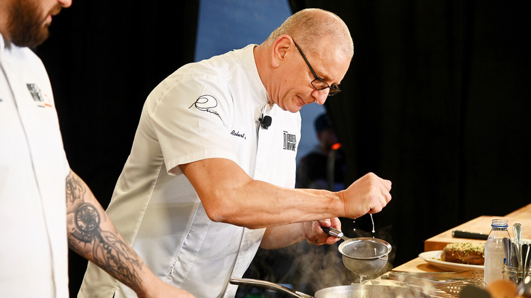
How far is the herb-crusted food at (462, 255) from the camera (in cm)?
268.3
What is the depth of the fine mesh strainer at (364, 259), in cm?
258.9
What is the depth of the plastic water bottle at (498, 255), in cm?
248.4
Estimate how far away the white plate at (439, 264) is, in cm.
270.1
